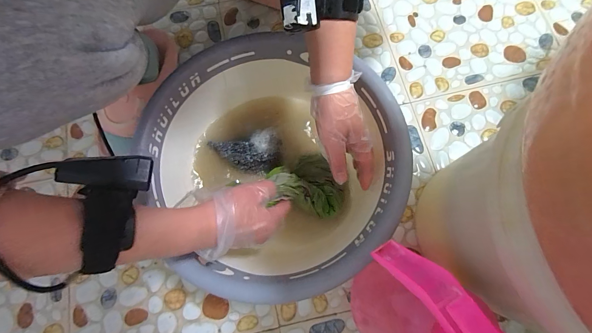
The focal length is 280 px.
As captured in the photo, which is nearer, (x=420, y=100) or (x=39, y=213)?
(x=39, y=213)

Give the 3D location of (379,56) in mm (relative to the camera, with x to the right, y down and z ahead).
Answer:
(154, -203, 521)

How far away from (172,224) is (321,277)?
0.562 ft

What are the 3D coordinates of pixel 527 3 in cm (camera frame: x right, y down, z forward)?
(43.7, -30.7, 53.1)

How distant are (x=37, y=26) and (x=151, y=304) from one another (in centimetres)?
39.9

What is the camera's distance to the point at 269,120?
0.466 m

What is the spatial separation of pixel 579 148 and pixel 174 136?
1.455ft

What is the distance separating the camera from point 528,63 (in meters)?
0.502

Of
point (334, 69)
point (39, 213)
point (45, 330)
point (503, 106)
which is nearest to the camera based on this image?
point (39, 213)

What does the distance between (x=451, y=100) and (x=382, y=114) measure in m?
0.201

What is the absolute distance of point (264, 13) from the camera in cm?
55.5

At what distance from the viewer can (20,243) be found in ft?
0.642

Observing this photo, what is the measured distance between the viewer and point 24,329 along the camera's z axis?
406mm

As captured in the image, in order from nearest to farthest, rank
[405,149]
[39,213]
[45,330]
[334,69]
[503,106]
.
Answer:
[39,213] → [334,69] → [405,149] → [45,330] → [503,106]

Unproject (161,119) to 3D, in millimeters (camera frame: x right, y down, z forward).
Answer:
(-183, -64, 385)

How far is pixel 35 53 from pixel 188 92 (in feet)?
0.870

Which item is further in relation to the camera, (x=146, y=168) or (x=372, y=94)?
(x=372, y=94)

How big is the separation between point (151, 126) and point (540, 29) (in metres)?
0.687

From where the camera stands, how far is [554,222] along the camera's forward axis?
148mm

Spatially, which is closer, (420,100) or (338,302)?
(338,302)

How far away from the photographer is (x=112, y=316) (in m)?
0.415

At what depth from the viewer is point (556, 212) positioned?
0.146 metres

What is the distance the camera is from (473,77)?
0.504 metres
